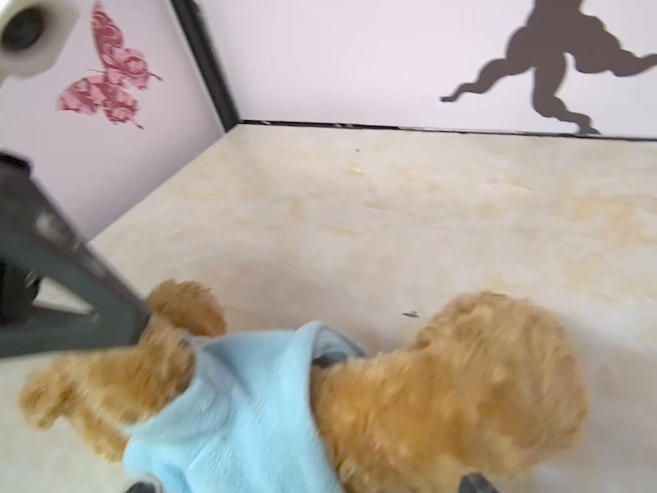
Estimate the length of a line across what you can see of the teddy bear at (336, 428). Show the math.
True span ≈ 25.7 cm
Edge pixels: (25, 417), (579, 437)
Apparent span = √((579 - 25)² + (437 - 417)²) = 554 px
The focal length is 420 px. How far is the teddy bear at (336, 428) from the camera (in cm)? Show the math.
Depth = focal length × true span / apparent span = 420 × 25.7 / 554 = 19.5 cm
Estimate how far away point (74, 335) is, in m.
0.159
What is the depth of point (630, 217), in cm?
37.0
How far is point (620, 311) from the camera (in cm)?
31.1
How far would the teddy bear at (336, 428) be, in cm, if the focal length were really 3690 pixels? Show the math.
Depth = focal length × true span / apparent span = 3690 × 25.7 / 554 = 171.2 cm
